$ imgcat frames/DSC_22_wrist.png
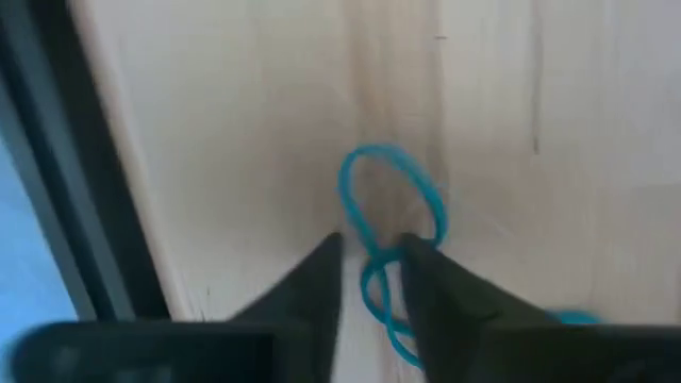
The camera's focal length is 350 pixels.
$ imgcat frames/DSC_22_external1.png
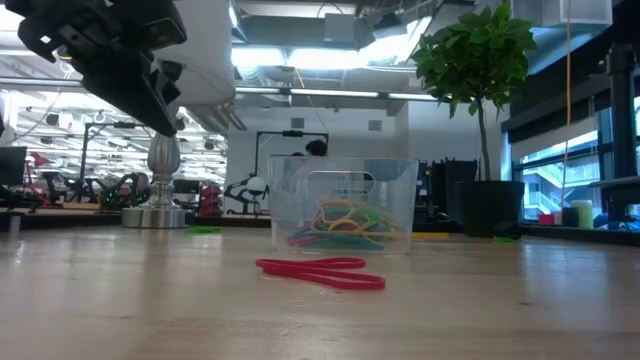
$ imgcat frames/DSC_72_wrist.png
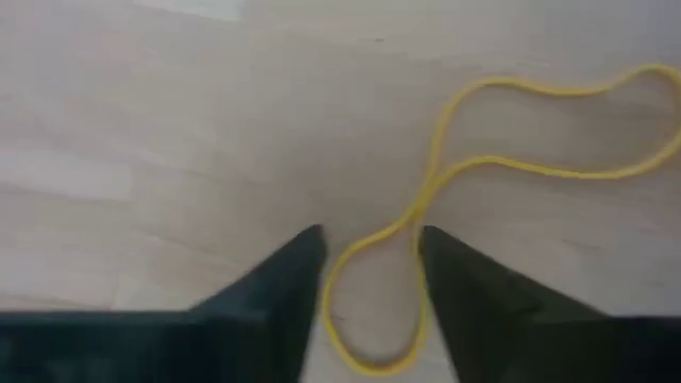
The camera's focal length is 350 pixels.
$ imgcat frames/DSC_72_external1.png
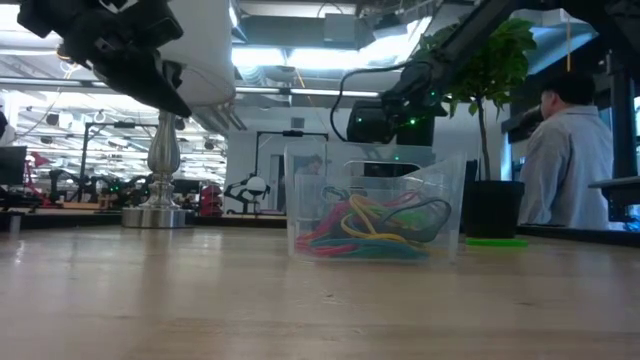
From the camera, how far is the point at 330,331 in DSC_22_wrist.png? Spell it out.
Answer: Seven centimetres
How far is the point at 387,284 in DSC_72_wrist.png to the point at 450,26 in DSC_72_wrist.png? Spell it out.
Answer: Seven centimetres
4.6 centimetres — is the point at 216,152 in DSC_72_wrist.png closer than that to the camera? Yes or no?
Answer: No
